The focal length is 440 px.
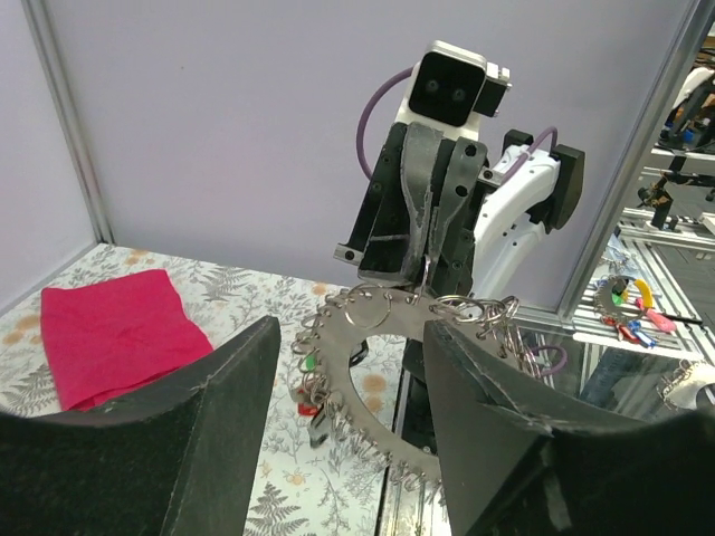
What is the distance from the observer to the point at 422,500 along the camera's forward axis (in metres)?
0.545

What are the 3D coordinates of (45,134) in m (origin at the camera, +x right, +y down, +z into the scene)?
(-0.596, -0.264, 0.811)

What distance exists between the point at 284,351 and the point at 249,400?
0.638 m

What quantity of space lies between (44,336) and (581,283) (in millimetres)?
952

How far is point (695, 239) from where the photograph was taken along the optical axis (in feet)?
3.818

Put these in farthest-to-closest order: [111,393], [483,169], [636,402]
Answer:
[636,402] → [111,393] → [483,169]

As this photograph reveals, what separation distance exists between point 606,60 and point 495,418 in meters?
0.739

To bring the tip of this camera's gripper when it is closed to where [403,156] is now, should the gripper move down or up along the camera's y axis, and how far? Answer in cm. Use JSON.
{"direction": "up", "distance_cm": 8.6}

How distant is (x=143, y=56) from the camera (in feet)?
2.520

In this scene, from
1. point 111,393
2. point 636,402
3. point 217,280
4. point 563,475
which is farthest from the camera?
point 217,280

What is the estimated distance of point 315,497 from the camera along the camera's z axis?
1.767 ft

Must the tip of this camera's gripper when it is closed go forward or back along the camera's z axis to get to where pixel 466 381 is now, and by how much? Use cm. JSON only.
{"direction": "back", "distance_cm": 5.0}

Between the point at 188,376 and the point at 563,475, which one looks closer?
the point at 563,475

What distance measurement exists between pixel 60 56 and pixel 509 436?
1024 millimetres

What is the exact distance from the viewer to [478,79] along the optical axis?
0.873 feet

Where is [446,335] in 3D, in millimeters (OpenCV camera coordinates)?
(25, 18, 127)

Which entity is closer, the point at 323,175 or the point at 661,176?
the point at 323,175

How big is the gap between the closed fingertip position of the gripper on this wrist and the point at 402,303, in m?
0.037

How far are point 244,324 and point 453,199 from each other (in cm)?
62.0

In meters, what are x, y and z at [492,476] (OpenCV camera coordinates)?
(0.025, 0.038, 0.081)

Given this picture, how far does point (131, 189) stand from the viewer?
3.050ft

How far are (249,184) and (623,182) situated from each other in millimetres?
675

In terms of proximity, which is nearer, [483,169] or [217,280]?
[483,169]

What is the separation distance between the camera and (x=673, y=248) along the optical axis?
1.156 metres

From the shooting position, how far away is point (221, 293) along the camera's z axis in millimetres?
850

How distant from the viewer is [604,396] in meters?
0.715

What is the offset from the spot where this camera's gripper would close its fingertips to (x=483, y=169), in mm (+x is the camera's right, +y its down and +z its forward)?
(81, -85, 125)
